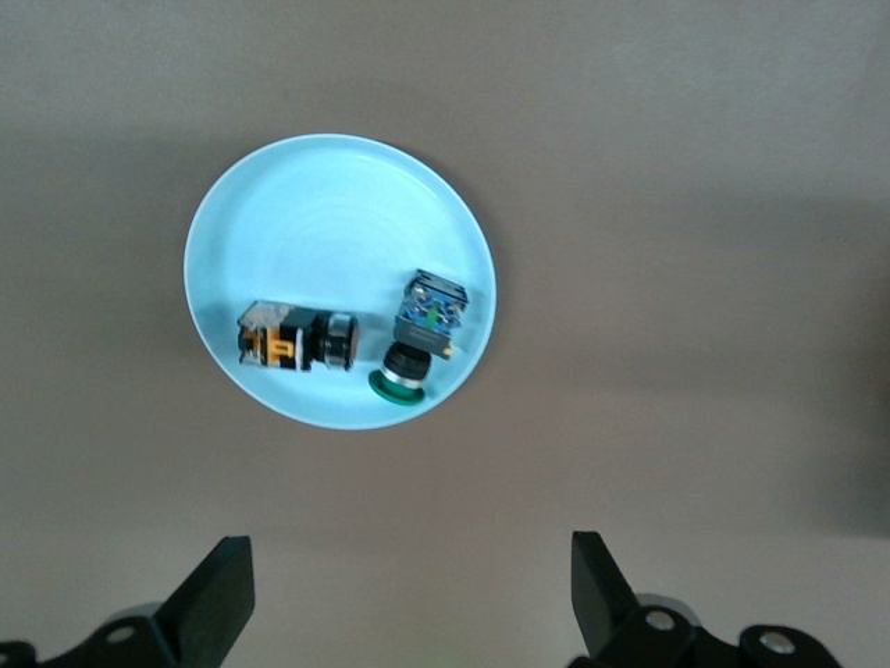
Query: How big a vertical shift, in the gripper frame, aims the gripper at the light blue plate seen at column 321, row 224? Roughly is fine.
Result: up: 117mm
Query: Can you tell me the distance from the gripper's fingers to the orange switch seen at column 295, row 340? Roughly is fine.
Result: 181mm
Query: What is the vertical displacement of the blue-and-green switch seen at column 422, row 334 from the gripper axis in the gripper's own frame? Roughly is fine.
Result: up: 52mm
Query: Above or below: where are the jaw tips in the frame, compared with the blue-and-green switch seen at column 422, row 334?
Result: below
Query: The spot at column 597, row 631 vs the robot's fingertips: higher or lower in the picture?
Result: lower
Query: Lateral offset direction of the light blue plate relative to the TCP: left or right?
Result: left
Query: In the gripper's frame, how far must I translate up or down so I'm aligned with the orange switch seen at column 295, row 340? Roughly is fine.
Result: up: 49mm
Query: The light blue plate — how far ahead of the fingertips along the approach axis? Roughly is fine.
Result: 169mm
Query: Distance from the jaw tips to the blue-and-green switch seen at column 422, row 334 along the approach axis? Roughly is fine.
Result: 160mm
